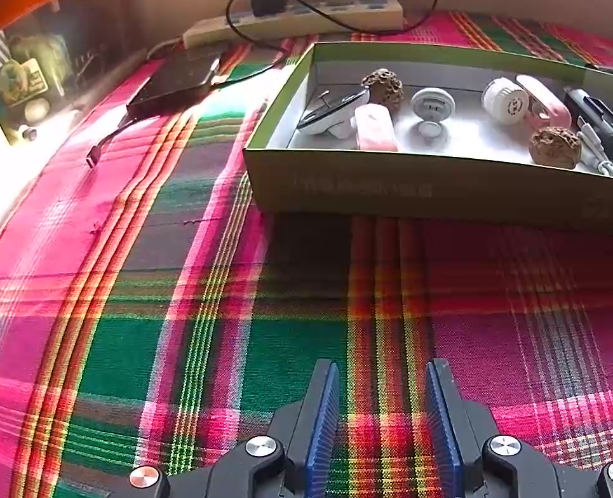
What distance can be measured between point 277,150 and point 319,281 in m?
0.056

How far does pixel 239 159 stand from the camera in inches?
8.93

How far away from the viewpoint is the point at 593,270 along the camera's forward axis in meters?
0.137

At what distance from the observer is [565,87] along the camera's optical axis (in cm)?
22.4

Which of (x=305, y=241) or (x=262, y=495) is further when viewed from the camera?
(x=305, y=241)

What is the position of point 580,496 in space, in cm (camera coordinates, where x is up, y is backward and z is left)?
(-5.0, -5.2, -5.2)

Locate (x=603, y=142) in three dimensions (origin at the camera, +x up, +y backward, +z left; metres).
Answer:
(0.069, -0.180, -0.175)

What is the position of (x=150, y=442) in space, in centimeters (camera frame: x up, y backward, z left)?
(-6.6, -11.9, 5.8)

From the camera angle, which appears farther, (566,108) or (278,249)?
(566,108)

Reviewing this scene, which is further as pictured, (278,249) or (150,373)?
(278,249)

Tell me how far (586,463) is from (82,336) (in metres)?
0.206

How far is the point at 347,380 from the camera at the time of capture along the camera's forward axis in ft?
0.413

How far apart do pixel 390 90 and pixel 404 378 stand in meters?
0.170

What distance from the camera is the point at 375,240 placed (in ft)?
0.546

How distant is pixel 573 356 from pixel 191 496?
0.131 m

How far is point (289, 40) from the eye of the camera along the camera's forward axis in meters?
0.390

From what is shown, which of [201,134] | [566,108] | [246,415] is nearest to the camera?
[246,415]

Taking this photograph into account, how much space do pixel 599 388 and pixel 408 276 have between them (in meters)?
0.087

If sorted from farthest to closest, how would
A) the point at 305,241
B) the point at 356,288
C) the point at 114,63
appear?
the point at 114,63
the point at 305,241
the point at 356,288

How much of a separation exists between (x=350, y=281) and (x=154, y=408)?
0.090m

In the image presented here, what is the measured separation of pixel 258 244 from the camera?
17.5cm

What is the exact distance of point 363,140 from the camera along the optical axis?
0.178 meters

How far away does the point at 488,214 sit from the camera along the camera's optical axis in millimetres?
160
